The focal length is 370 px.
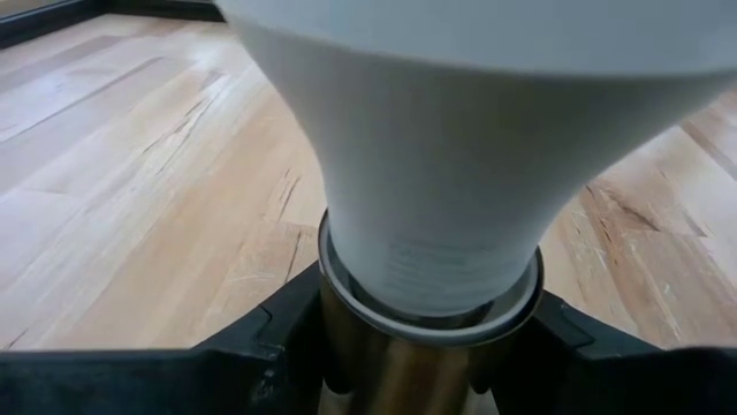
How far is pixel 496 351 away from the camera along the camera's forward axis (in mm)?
69

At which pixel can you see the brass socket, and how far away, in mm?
[403,374], 68 mm

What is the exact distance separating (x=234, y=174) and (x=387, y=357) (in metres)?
0.171

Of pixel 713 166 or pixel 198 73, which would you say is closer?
pixel 713 166

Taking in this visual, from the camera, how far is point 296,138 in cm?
24.1

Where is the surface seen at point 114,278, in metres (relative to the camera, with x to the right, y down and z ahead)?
(-0.108, 0.028, 0.155)

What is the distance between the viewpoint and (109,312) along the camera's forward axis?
0.143 metres

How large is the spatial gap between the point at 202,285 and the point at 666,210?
235 millimetres

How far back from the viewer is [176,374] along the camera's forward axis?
3.5cm

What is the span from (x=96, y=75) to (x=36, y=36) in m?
0.144

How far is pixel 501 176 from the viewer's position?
4.6cm

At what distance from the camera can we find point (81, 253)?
0.165 meters

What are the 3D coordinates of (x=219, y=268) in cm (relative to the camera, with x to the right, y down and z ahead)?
(-6.6, 2.4, 16.0)

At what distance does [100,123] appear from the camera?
9.85 inches

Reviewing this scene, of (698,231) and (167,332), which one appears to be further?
(698,231)

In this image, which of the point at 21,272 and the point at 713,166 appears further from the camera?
the point at 713,166

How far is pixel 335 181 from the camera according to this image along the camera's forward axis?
0.190 ft

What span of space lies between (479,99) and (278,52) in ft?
0.079
